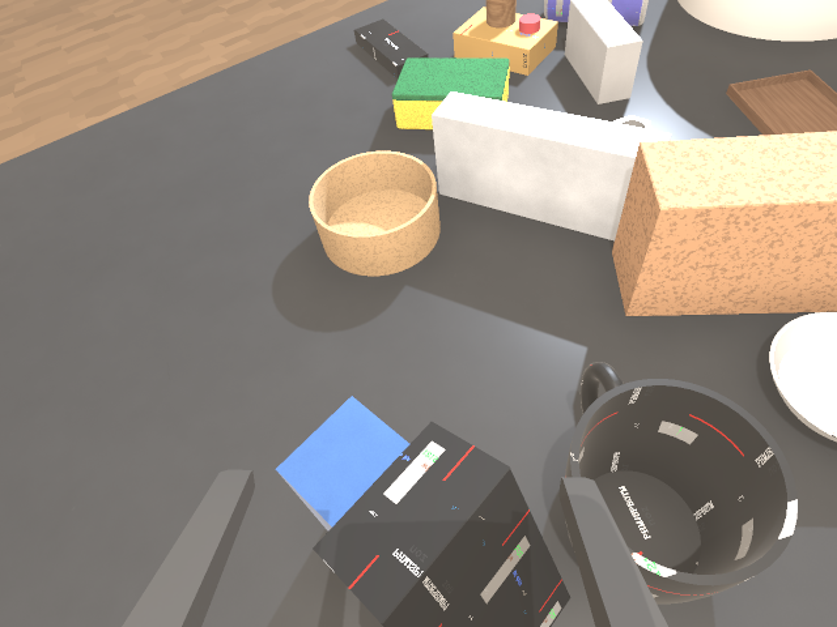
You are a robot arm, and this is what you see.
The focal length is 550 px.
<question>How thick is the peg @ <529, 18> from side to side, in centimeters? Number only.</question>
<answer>2.2</answer>
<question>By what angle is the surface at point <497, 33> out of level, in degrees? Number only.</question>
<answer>2</answer>
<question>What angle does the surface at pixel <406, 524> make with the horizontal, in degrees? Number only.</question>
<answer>21</answer>
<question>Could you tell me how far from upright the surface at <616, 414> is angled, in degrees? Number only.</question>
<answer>2</answer>
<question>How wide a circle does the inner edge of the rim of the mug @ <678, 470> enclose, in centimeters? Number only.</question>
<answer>8.2</answer>
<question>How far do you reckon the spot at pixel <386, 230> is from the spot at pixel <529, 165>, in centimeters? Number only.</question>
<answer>12.8</answer>
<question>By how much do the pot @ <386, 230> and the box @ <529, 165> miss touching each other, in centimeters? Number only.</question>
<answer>1.4</answer>
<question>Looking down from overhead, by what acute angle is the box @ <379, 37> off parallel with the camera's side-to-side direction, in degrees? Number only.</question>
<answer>60</answer>
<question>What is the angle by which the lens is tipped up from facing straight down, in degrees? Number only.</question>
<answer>37</answer>
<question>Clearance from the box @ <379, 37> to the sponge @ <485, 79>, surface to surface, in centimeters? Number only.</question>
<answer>3.1</answer>
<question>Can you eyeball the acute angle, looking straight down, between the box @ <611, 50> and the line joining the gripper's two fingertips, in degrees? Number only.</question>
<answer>79</answer>
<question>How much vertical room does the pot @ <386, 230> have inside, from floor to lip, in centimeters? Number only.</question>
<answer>3.9</answer>
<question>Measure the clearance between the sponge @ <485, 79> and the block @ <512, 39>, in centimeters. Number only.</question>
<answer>4.0</answer>
